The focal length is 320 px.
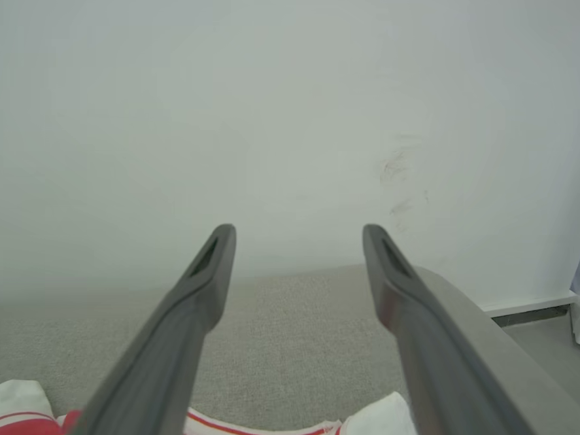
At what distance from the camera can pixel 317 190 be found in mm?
594

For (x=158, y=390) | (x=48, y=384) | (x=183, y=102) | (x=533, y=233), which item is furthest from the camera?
(x=533, y=233)

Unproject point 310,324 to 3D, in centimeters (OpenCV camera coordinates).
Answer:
(2.3, 12.1, 36.3)

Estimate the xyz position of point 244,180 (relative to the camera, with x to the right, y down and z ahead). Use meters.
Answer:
(-0.080, -0.066, 0.568)

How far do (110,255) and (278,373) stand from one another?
429 millimetres

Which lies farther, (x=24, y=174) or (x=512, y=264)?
(x=512, y=264)

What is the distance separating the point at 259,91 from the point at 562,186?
0.673 metres

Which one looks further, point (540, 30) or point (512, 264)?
point (512, 264)

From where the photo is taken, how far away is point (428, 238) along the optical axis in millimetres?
669

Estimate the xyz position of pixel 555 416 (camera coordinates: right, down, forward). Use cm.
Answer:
(22.9, 17.2, 26.1)

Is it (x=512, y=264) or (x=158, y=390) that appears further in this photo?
(x=512, y=264)

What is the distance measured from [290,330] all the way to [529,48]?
2.090ft

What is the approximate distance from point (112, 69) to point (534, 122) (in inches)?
29.80

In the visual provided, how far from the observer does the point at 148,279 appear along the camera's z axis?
24.02 inches

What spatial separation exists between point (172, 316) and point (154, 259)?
57.1 cm

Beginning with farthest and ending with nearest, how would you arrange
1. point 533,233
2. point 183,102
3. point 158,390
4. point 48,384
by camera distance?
point 533,233 → point 183,102 → point 48,384 → point 158,390

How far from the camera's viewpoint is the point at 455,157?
0.608 metres

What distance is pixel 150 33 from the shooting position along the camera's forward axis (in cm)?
46.8

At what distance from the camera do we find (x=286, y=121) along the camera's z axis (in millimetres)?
540

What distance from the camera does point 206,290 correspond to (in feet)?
0.276

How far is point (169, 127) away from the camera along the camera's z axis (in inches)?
20.39

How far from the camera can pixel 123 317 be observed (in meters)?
0.383

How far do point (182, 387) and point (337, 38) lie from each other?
1.813ft
